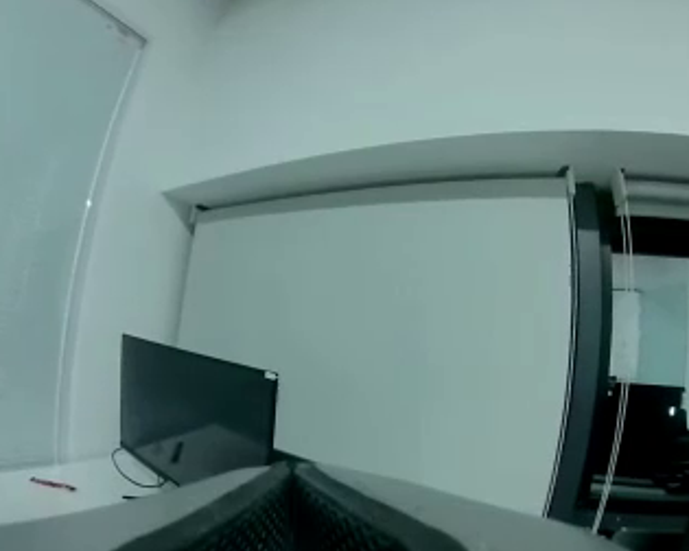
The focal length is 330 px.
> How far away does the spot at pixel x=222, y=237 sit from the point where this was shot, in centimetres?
121.8 centimetres.
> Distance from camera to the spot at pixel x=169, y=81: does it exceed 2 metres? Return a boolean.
False
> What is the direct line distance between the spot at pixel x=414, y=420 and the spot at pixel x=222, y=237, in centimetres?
94.0 centimetres.
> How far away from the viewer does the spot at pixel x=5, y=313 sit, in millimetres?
686 millimetres.
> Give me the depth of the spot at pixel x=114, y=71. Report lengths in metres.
0.999 metres.
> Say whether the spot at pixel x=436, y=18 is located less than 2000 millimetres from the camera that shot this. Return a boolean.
True
